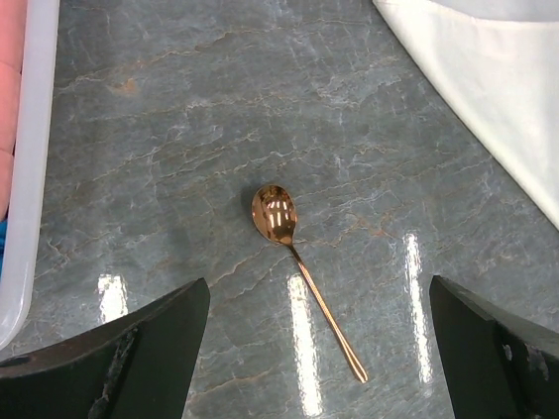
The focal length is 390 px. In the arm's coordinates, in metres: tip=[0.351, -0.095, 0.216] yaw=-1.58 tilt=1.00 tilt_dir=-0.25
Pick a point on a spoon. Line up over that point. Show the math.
Spoon: pixel (274, 213)
Spot straight below the gripper: (240, 277)
Gap right in the picture ≈ 0.024 m
Gap up in the picture ≈ 0.053 m
Picture right, in the arm's axes = (cos(yaw), sin(yaw)) = (cos(-1.58), sin(-1.58)) = (-0.009, -1.000)
Picture up, in the arm's axes = (-sin(yaw), cos(yaw)) = (1.000, -0.009)
Move = gap right · picture right + gap up · picture up = 0.024 · (-0.009, -1.000) + 0.053 · (1.000, -0.009) = (0.053, -0.024) m
Goal = tip + move = (0.351, -0.095) + (0.053, -0.024) = (0.404, -0.119) m
Length of the move = √(0.053² + (-0.024)²) = 0.058 m
Lined up already (within 0.02 m)? 0.058 ≥ 0.02, so no
